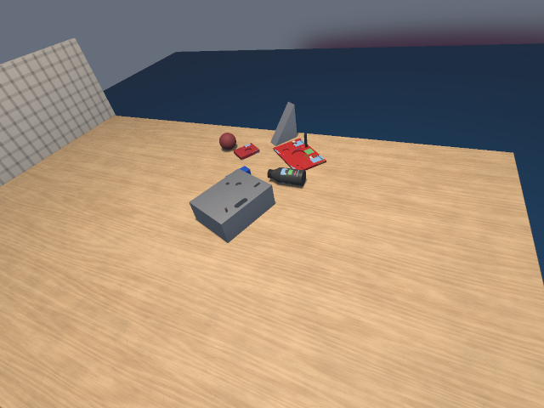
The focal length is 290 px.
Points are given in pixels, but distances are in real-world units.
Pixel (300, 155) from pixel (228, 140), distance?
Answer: 11 inches
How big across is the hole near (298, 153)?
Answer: 2 inches
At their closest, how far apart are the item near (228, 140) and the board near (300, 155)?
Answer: 6 inches
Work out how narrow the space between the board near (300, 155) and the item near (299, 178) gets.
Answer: 1 inch
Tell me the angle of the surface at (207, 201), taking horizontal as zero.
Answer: 0°
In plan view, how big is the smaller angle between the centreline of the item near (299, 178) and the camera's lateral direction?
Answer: 22°
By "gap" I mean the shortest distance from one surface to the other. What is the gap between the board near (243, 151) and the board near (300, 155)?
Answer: 2 inches
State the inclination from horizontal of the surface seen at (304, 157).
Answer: 6°
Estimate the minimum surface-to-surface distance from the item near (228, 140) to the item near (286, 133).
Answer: 5 inches
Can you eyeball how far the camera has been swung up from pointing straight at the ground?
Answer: 48°
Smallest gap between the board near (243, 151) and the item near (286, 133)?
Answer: 3 inches
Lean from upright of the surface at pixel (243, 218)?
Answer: 0°
